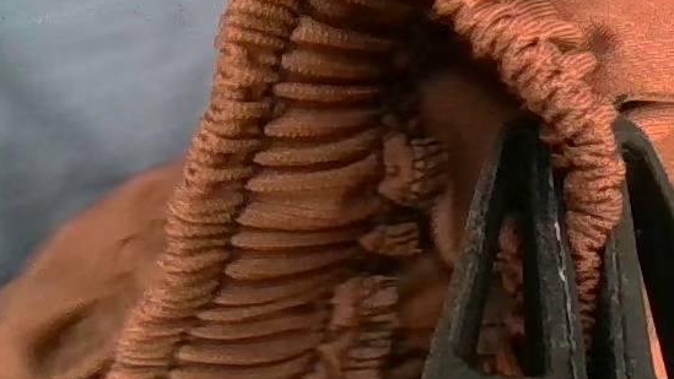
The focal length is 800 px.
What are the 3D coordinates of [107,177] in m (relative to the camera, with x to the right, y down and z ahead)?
(-0.058, -0.003, 0.224)

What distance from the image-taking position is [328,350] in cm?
16.3

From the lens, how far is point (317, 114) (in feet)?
0.483

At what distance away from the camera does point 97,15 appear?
8.90 inches

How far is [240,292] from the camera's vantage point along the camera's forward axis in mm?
157

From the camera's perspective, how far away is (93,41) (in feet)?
0.738

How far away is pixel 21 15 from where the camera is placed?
22.3cm

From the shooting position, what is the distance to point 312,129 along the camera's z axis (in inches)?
5.76

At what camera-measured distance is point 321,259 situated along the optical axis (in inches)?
6.20

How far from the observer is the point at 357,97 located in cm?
14.8
